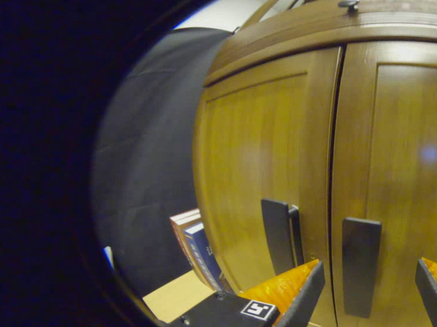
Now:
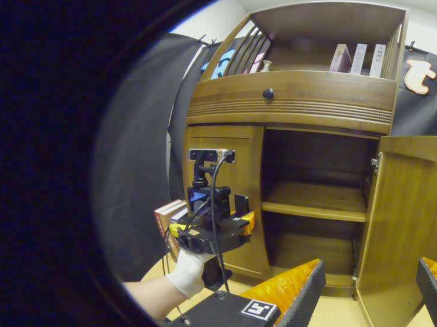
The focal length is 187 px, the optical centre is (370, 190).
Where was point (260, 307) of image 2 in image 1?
on the gripper
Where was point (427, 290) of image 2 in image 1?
on the gripper
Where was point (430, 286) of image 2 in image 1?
on the gripper
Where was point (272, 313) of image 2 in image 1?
on the gripper
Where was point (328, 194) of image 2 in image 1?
out of view
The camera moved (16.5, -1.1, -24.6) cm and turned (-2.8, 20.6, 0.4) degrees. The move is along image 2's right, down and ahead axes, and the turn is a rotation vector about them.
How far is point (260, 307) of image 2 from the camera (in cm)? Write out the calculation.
In image 1: it moves with the camera, so can't triangulate
Depth by eye ≈ 6.2 cm
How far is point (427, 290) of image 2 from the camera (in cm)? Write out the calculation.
In image 1: it moves with the camera, so can't triangulate
Depth by eye ≈ 11.1 cm
